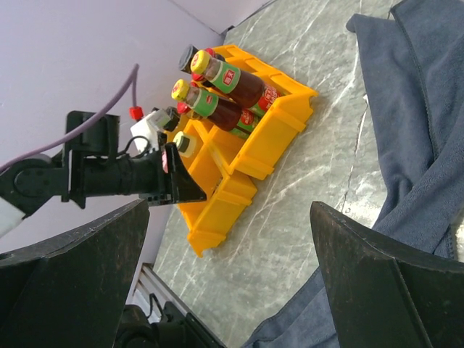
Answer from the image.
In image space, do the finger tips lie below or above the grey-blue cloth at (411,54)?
The finger tips appear below the grey-blue cloth at (411,54) in the photo.
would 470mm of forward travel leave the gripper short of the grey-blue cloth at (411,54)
No
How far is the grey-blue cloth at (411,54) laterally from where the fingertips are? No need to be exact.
Probably 22cm to the right.
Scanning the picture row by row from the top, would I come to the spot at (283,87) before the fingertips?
Yes.
